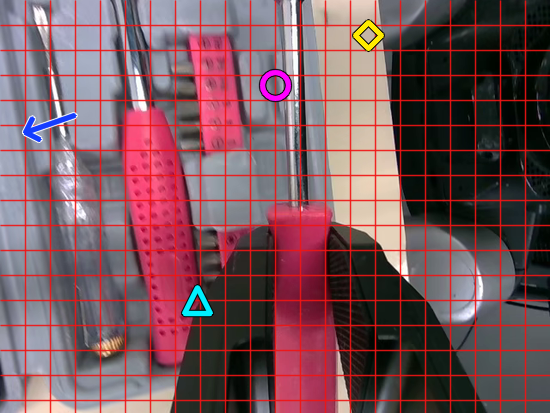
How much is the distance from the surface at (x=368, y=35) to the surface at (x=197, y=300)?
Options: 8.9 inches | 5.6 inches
5.6 inches
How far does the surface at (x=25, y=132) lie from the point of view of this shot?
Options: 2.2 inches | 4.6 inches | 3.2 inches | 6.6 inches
4.6 inches
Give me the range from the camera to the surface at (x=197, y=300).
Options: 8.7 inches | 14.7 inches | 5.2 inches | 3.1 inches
5.2 inches
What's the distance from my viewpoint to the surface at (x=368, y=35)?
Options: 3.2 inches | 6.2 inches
6.2 inches
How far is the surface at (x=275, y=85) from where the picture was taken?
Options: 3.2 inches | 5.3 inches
5.3 inches
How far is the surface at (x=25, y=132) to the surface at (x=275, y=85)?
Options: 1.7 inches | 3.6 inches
3.6 inches
